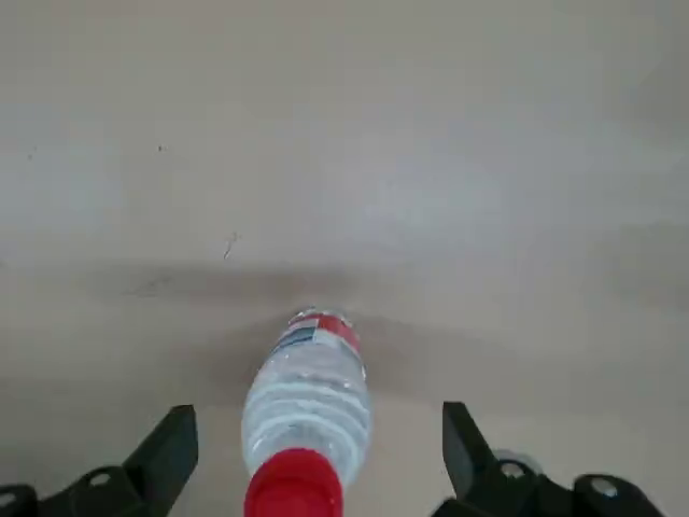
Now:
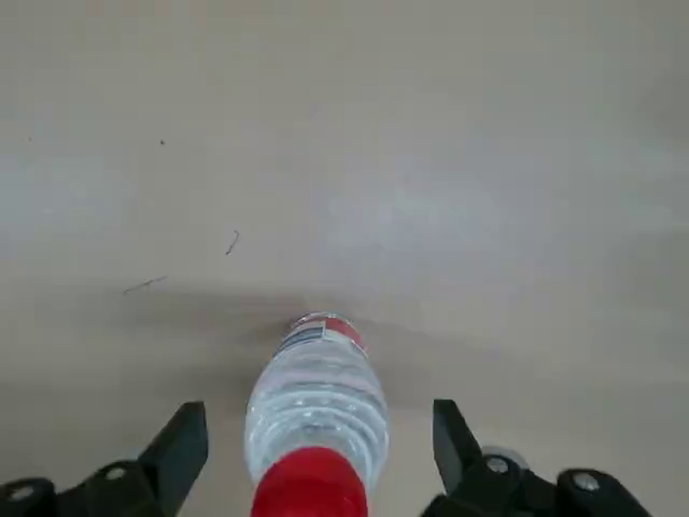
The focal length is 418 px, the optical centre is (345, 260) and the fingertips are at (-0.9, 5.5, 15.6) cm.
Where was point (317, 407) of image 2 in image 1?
[306, 409]
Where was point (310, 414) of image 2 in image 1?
[301, 412]
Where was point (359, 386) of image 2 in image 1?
[345, 389]
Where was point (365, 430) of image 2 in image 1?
[349, 432]
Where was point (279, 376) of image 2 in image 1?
[271, 378]
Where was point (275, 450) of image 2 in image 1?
[267, 446]
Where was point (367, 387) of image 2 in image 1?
[353, 390]
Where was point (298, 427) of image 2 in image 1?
[289, 424]
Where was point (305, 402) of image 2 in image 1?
[294, 404]
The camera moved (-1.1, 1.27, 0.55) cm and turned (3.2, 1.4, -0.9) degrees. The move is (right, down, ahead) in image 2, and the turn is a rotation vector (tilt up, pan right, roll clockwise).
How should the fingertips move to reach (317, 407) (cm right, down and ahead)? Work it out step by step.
Match in image 1: (306, 409)
Lens distortion: small
With the camera's turn undone = (306, 409) rotated by (-3.2, -1.4, 0.9) degrees = (292, 436)
Parallax in y = 436 - 407 = 29 px
Pixels from centre = 436 - 260 = 176 px
Depth = (focal length * move down - pixels from centre * move ahead) / parallax = (418 * 1.27 - 176 * 0.55) / 29 = (530.86 - 96.8) / 29 = 434.06 / 29 = 15.0 cm
Right of the camera = (x - centre x) * depth / focal length = (317 - 345) * 15.0 / 418 = -1.0 cm
Down from the camera = (y - centre y) * depth / focal length = (407 - 260) * 15.0 / 418 = 5.3 cm
Offset = (right, down, depth) - fingertips = (-1.0, 5.3, 15.0) - (-0.9, 5.5, 15.6) = (-0.1, -0.2, -0.6) cm
If I closed now, would that point be between the fingertips? yes
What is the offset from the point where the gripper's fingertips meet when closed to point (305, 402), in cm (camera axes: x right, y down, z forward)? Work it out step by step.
Match in image 1: (294, 404)
Lens distortion: small
With the camera's turn undone = (294, 404) rotated by (-3.2, -1.4, 0.9) degrees = (280, 430)
Parallax in y = 430 - 402 = 28 px
Pixels from centre = 430 - 260 = 170 px
Depth = (focal length * move down - pixels from centre * move ahead) / parallax = (418 * 1.27 - 170 * 0.55) / 28 = (530.86 - 93.5) / 28 = 437.36 / 28 = 15.6 cm
Right of the camera = (x - centre x) * depth / focal length = (305 - 345) * 15.6 / 418 = -1.5 cm
Down from the camera = (y - centre y) * depth / focal length = (402 - 260) * 15.6 / 418 = 5.3 cm
Offset = (right, down, depth) - fingertips = (-1.5, 5.3, 15.6) - (-0.9, 5.5, 15.6) = (-0.6, -0.2, 0.0) cm
If I closed now, would that point be between the fingertips? yes
